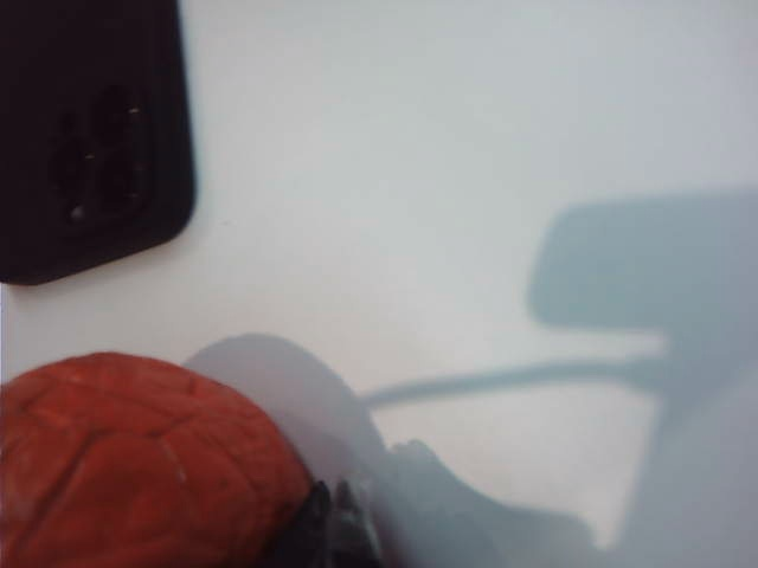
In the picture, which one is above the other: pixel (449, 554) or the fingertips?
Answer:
the fingertips
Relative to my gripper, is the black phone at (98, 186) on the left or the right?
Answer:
left
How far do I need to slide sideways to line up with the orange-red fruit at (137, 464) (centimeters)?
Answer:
2.8 cm left
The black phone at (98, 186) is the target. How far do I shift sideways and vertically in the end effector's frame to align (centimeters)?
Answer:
7.0 cm left / 2.7 cm up
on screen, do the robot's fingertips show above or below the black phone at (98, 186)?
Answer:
below
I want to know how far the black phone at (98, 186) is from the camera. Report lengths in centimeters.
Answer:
14.7 cm
